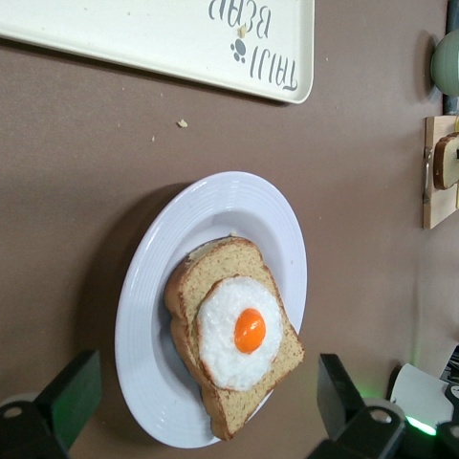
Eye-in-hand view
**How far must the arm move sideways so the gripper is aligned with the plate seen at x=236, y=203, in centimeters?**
1.3 cm to the right

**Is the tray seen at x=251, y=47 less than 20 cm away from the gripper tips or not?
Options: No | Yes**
No

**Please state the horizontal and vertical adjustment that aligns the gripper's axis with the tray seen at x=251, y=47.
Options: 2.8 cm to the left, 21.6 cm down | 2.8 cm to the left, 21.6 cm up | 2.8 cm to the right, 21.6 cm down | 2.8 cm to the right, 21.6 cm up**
2.8 cm to the right, 21.6 cm up

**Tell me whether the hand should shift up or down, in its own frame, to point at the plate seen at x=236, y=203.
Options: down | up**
up

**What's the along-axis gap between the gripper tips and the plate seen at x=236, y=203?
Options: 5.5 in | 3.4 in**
5.5 in

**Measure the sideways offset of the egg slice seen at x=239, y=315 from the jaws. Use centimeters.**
1.6 cm to the right

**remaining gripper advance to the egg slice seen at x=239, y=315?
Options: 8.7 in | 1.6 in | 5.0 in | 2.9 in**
5.0 in

